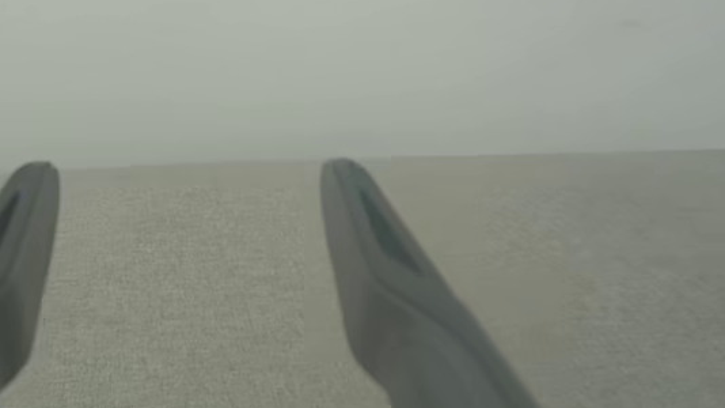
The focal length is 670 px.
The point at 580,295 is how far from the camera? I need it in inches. 15.5 in, roughly.
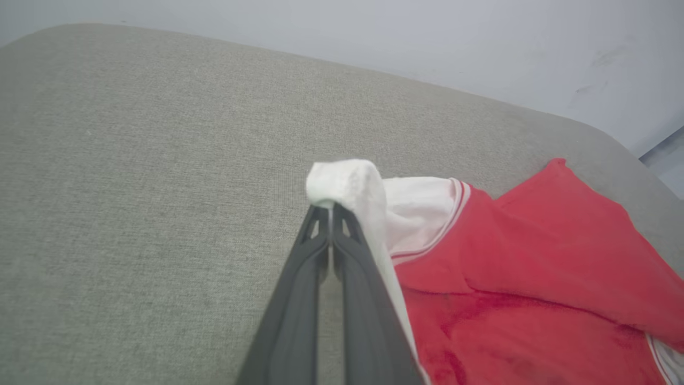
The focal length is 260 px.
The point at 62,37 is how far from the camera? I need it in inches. 12.1 in, roughly.
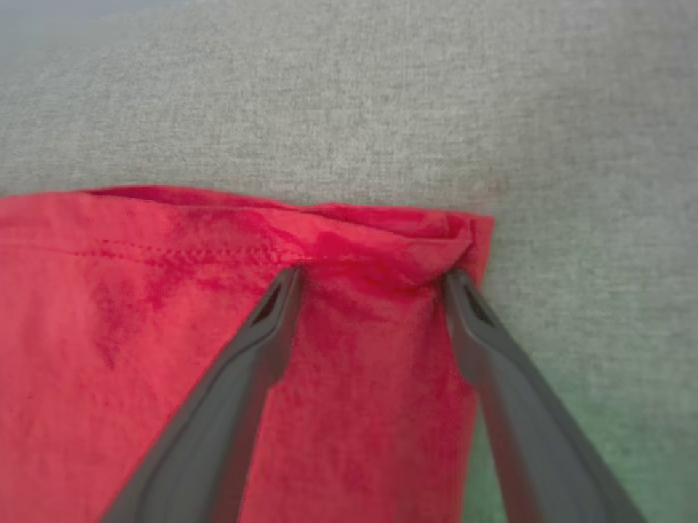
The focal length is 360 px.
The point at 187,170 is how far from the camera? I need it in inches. 5.6 in, roughly.
